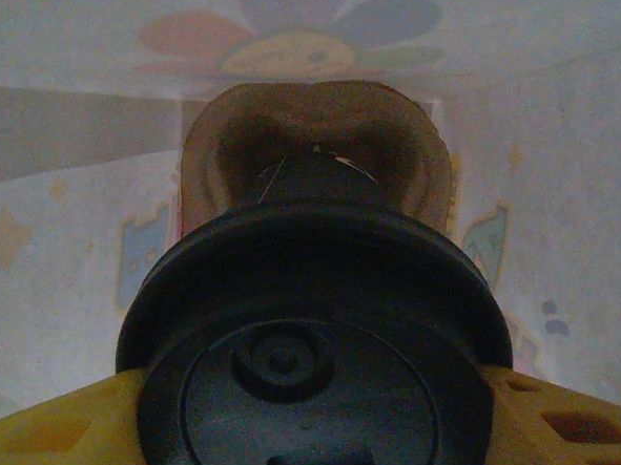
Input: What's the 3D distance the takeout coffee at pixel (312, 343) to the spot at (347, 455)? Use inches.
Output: 1.1 inches
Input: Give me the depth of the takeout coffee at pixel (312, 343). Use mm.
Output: 73 millimetres
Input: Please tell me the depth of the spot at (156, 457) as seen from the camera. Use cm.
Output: 8.1 centimetres
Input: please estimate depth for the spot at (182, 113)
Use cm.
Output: 20.8 centimetres
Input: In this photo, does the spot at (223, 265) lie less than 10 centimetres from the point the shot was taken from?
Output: Yes
